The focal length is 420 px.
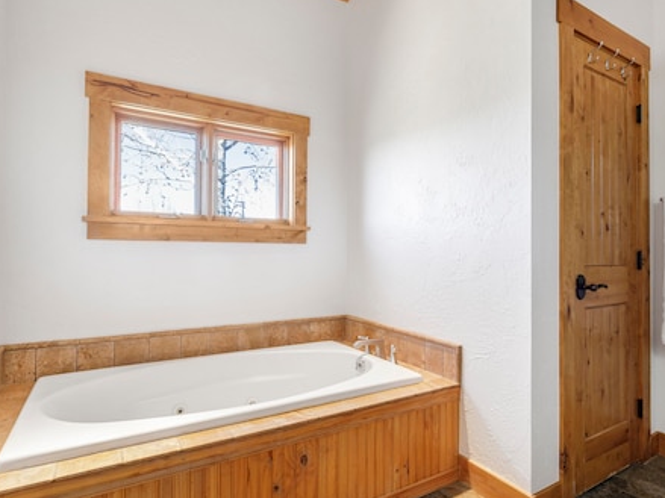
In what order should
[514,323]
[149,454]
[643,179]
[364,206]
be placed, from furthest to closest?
[364,206] → [643,179] → [514,323] → [149,454]

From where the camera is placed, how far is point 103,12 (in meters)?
2.29

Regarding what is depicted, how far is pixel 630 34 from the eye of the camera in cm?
200

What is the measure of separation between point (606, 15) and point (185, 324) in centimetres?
273

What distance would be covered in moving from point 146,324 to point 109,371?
0.30 m

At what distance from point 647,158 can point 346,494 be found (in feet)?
7.36

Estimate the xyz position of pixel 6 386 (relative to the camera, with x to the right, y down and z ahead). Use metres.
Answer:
(-1.47, 0.63, 2.04)

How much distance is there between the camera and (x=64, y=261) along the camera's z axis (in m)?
2.21

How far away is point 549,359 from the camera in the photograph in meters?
1.65

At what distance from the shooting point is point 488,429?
181 cm

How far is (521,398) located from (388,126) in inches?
66.5

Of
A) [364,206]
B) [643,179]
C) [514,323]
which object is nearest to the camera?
[514,323]

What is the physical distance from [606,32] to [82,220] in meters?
2.75

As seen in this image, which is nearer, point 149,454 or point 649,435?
point 149,454

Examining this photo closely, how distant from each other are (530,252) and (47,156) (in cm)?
231

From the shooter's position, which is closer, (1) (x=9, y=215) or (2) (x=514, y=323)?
(2) (x=514, y=323)

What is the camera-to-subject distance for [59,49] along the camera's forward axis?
2.19m

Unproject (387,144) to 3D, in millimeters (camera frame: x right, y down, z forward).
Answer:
(349, -647, 2544)

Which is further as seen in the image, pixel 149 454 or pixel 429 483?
pixel 429 483

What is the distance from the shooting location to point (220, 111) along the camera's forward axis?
99.9 inches

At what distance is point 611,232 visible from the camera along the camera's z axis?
1.93 meters

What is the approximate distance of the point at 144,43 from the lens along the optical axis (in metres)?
2.37

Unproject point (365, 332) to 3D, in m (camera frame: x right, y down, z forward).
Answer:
(0.23, 0.54, 2.69)
